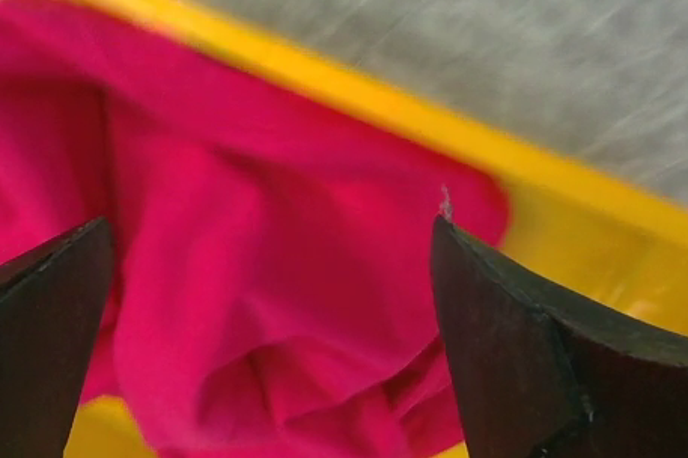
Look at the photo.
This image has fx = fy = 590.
**Question:** Fingertips to the cloth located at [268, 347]: how far in inches? Roughly is fine. Return JSON.
**Answer:** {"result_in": 4}

